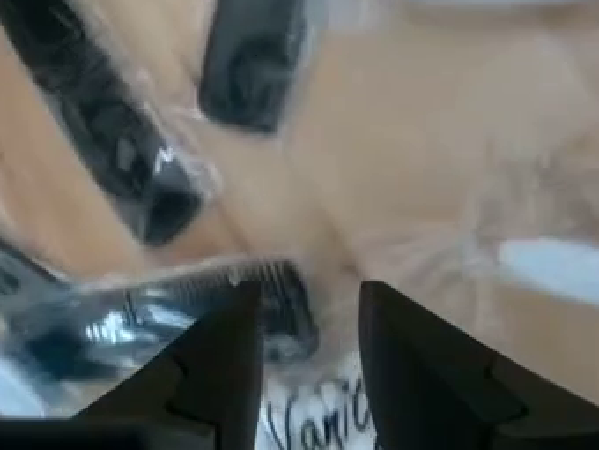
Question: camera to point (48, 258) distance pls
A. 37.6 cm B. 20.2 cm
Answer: B.

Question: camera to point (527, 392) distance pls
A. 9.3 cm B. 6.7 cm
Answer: B.

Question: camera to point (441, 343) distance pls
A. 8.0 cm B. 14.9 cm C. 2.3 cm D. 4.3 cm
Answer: A.

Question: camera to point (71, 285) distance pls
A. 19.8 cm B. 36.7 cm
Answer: A.

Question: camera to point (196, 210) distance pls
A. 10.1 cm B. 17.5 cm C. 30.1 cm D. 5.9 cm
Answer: B.

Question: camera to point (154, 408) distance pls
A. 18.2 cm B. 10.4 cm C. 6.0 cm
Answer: C.

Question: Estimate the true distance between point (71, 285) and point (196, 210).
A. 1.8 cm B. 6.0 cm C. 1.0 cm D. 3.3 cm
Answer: B.

